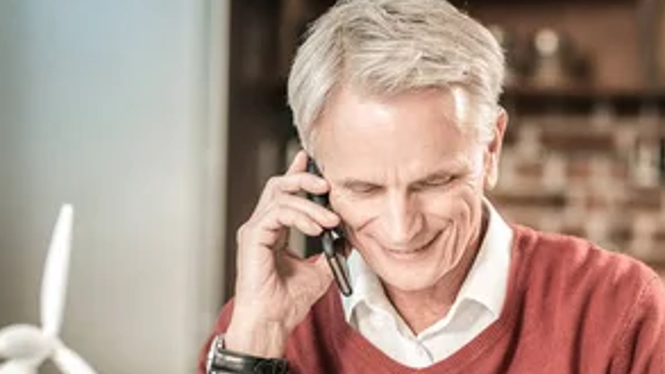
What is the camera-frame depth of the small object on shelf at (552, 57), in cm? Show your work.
Edge pixels: (549, 27), (549, 88)
True span parallel to the image plane ≈ 15.0 cm
Span in the image = 88 - 27 = 61 px
Focal length ≈ 1970 px
Depth = focal length × true span / span in the image = 1970 × 15.0 / 61 = 484.4 cm
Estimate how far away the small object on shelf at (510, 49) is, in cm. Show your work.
Edge pixels: (496, 22), (517, 86)
True span parallel to the image plane ≈ 16.7 cm
Span in the image = √((517 - 496)² + (86 - 22)²) = 67 px
Depth = focal length × true span / span in the image = 1970 × 16.7 / 67 = 491.0 cm
